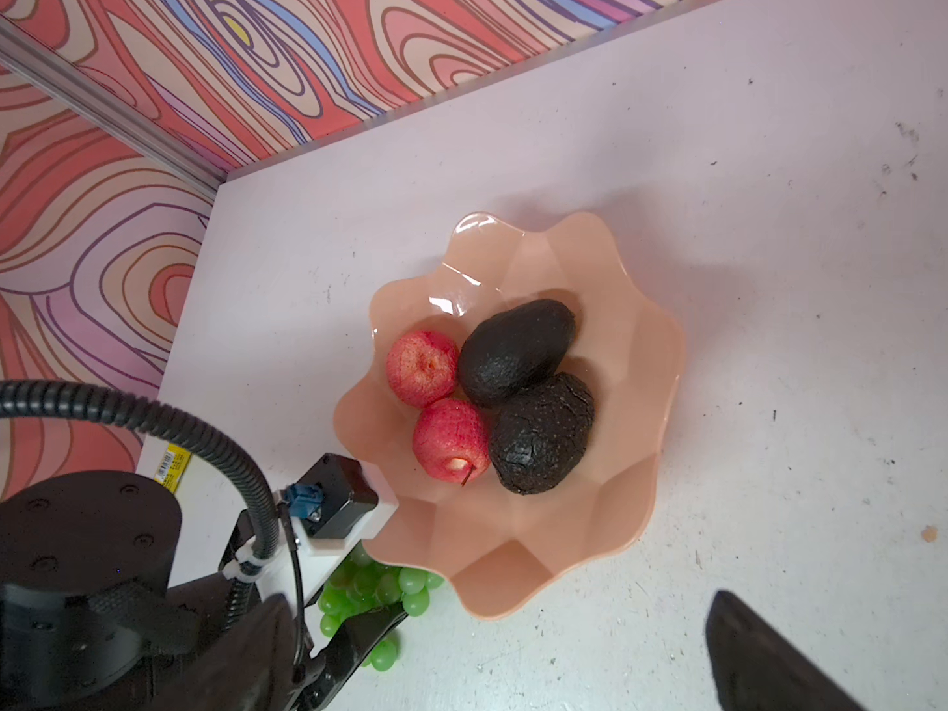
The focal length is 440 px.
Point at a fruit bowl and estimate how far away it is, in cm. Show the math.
Position in the image: (502, 540)
Endpoints: (463, 604), (542, 232)
Size in pixels = sqrt((542 - 463)**2 + (604 - 232)**2) = 380 px
Actual size ~ 23.9 cm
Depth = focal length * actual size / size in pixels = 440 * 23.9 / 380 = 27.7 cm
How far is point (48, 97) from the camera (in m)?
0.565
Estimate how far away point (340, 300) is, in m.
0.483
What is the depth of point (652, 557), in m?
0.275
